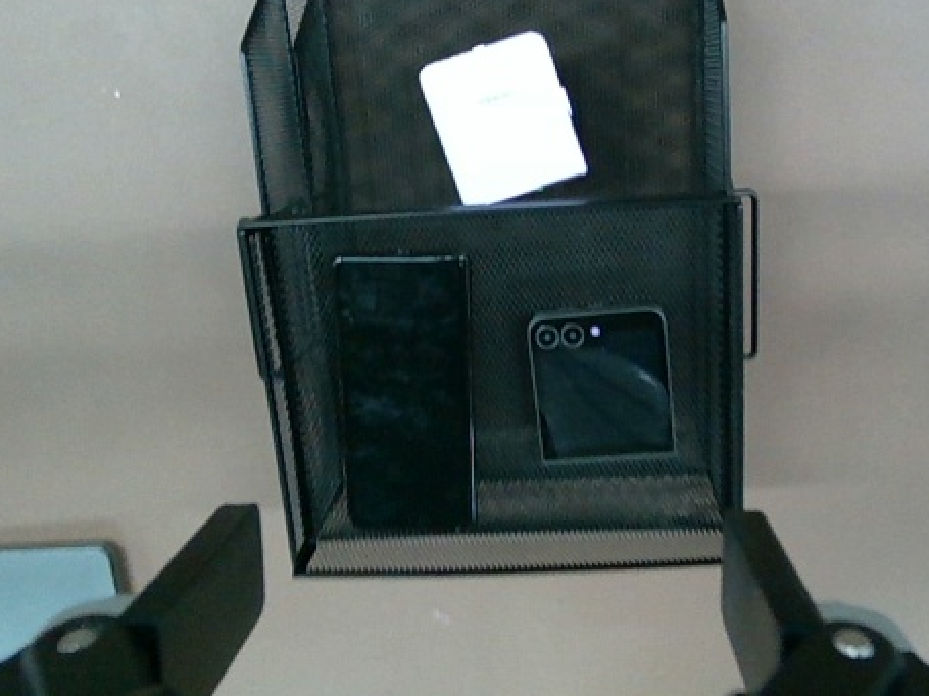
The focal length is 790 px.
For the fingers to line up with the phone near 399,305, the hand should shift 0.07 m left.
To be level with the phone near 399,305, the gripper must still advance 0.25 m.
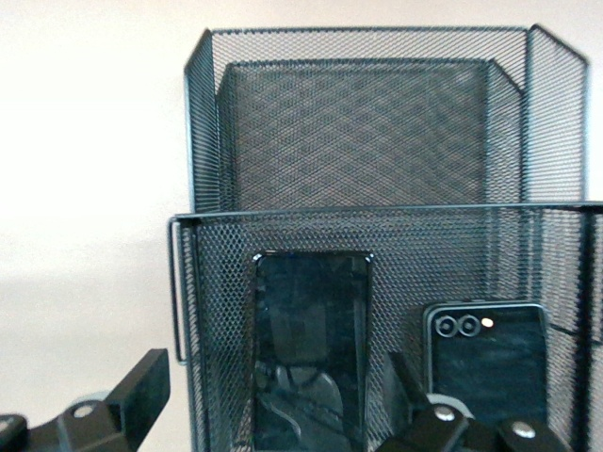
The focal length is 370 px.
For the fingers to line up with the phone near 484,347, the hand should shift 0.12 m right.
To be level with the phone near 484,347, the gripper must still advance 0.05 m.
